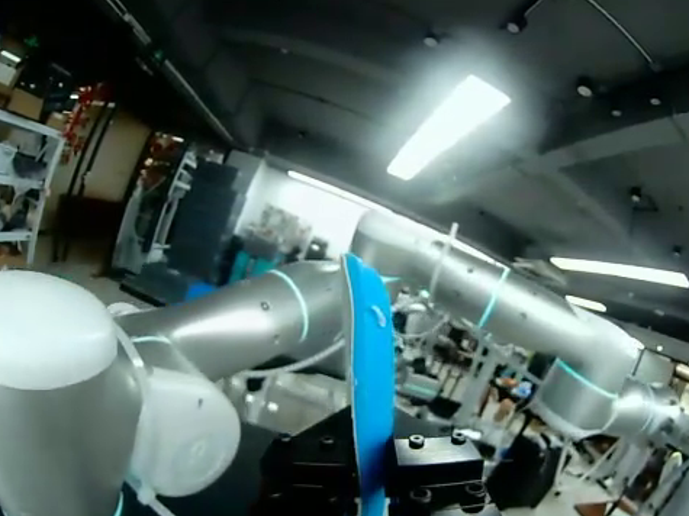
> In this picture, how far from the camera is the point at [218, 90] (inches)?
about 134.7 inches
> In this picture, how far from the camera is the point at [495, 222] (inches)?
about 179.5 inches
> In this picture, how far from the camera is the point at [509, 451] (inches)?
about 62.3 inches
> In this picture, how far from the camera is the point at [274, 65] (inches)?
about 118.5 inches
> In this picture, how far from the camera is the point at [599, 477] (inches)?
about 64.8 inches
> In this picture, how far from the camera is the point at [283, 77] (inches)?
about 125.7 inches
